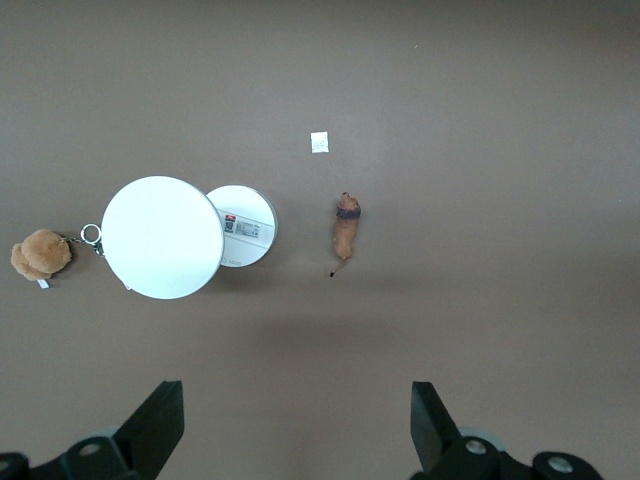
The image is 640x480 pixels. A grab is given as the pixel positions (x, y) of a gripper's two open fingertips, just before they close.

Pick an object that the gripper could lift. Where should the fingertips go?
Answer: [[329, 225], [364, 227]]

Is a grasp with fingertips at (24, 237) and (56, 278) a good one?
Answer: Yes

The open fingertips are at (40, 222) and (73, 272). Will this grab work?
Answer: Yes

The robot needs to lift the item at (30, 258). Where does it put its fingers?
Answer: [[19, 236], [72, 268]]

